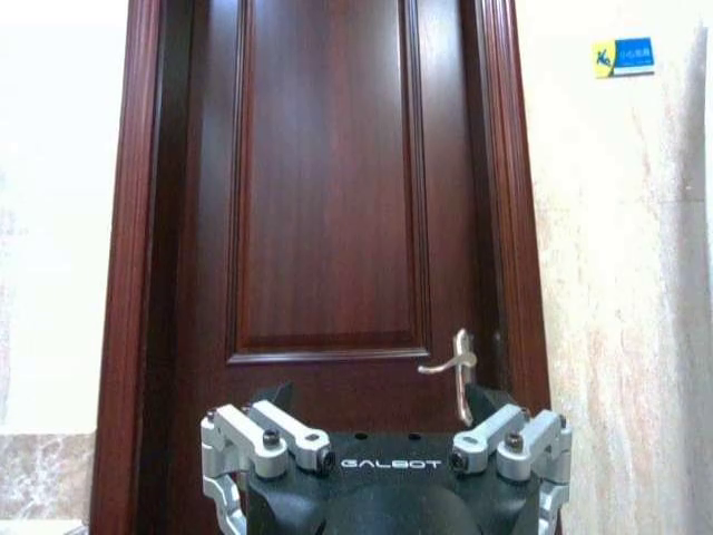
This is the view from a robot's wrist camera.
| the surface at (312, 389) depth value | 75.5 cm |
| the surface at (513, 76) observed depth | 72.9 cm |
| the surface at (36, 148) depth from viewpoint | 74.7 cm |
